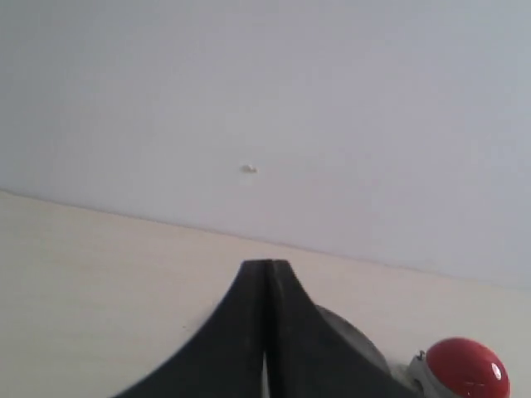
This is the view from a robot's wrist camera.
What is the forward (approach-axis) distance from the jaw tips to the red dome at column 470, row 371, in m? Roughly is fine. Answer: I'd say 0.24m.
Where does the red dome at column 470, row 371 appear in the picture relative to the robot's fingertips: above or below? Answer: The red dome at column 470, row 371 appears below the robot's fingertips in the picture.
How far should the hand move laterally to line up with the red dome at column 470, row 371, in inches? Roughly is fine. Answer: That's 9in right.
